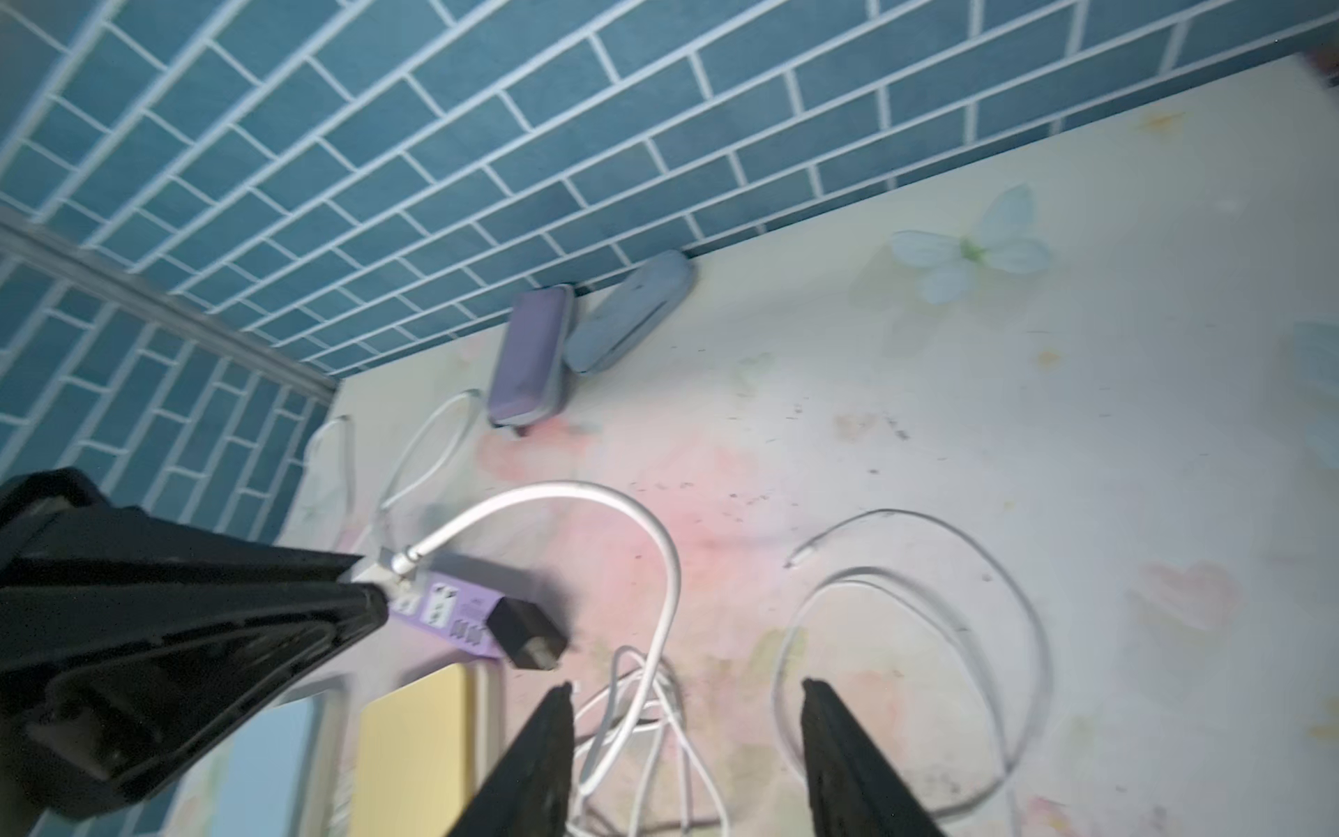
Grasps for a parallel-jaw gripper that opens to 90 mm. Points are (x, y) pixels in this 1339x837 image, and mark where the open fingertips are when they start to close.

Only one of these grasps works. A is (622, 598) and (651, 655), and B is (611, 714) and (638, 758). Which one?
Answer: B

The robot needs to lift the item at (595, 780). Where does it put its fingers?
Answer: [[633, 664], [662, 723]]

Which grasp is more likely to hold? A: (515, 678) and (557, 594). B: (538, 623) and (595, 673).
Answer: A

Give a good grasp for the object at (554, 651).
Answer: [[499, 667], [563, 595]]

